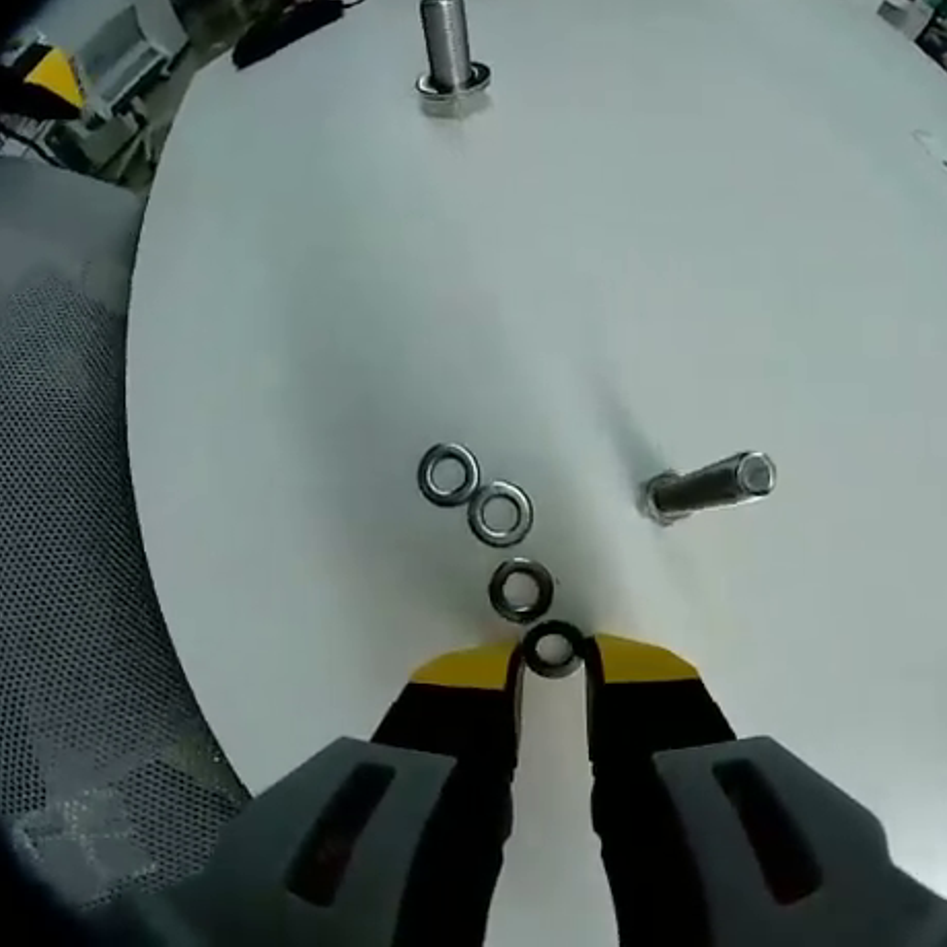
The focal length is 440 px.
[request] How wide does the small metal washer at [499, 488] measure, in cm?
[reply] 2.0 cm.
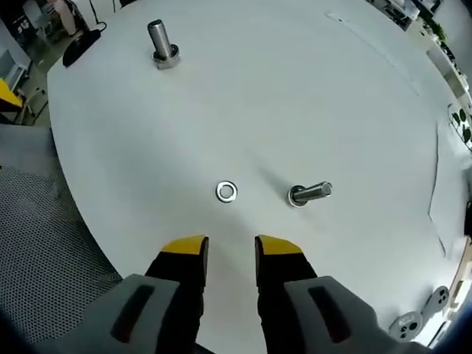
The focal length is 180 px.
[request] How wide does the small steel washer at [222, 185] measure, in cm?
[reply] 1.9 cm.
